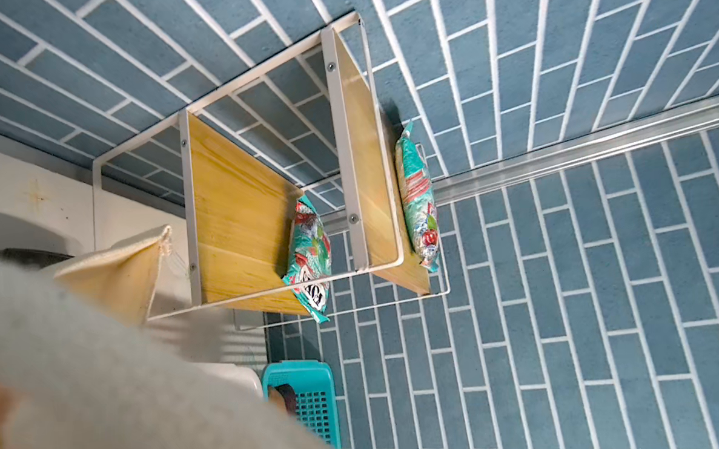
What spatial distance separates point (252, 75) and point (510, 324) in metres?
0.56

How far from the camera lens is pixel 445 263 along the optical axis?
0.79 meters

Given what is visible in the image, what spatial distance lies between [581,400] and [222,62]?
0.68m

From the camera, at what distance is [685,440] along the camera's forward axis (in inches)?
25.08

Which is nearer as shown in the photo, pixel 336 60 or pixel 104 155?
pixel 336 60

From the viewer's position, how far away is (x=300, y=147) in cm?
58.3

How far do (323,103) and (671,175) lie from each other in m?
0.55

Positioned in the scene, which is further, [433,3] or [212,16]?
[433,3]

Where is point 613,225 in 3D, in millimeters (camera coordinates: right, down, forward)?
(377, 9, 732)

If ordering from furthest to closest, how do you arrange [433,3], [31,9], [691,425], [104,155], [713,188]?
[713,188] > [691,425] > [104,155] > [433,3] > [31,9]

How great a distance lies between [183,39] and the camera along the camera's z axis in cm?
35.7

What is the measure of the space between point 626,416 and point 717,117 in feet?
1.35

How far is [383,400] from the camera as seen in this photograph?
76.3cm

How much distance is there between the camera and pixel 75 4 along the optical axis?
294 mm

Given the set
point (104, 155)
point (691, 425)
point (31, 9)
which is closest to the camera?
point (31, 9)

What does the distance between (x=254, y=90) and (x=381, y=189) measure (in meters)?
0.17

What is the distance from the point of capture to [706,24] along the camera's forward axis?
1.802ft

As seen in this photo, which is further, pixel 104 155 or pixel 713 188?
pixel 713 188

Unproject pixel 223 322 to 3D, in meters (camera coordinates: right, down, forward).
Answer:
(-0.247, 0.166, 0.687)

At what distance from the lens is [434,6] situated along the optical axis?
410 millimetres

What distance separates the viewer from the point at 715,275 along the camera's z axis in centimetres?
68.2

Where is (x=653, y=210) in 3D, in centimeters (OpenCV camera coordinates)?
(42.1, -1.2, 72.4)

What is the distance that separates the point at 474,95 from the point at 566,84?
114 mm
